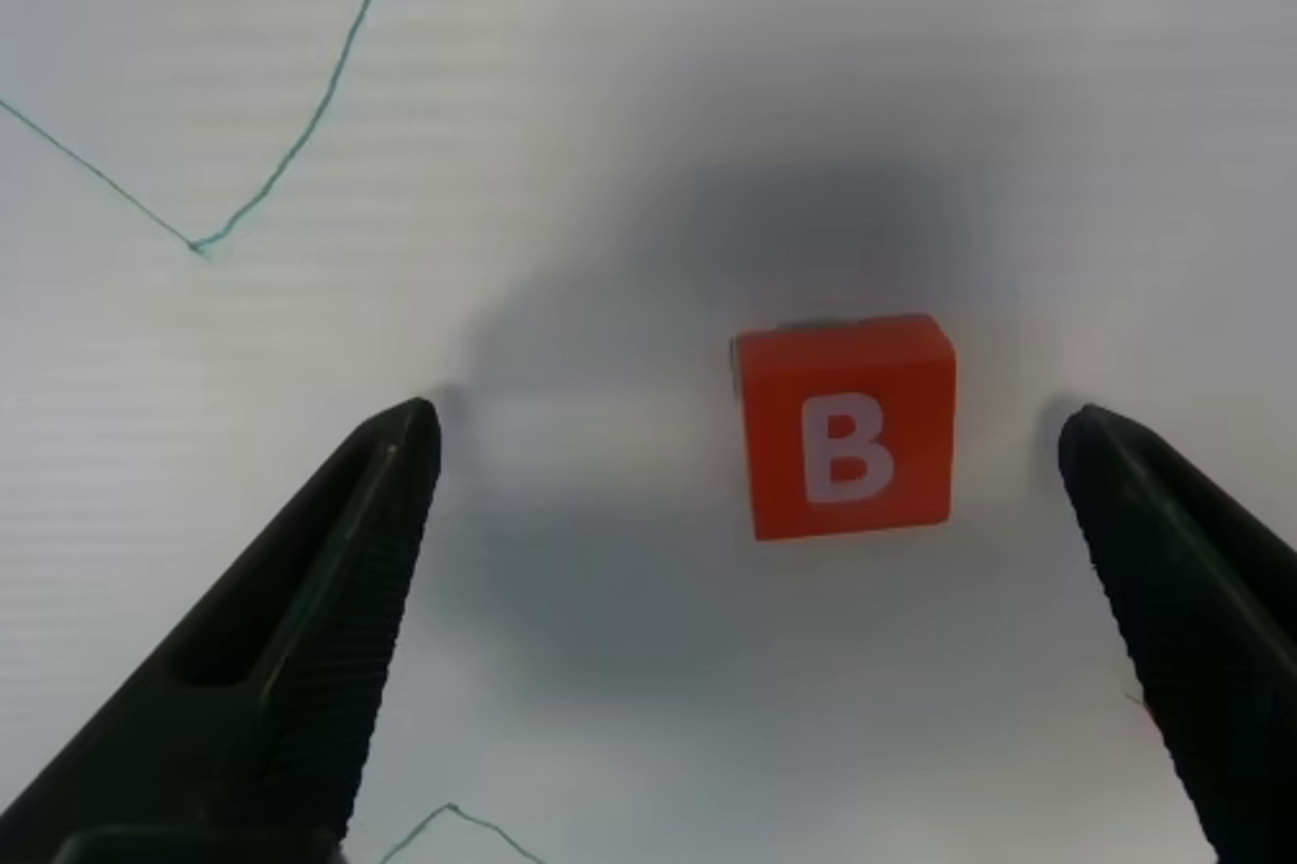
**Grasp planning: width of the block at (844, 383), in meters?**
0.029 m or so.

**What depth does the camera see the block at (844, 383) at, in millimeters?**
It's 114 mm away.

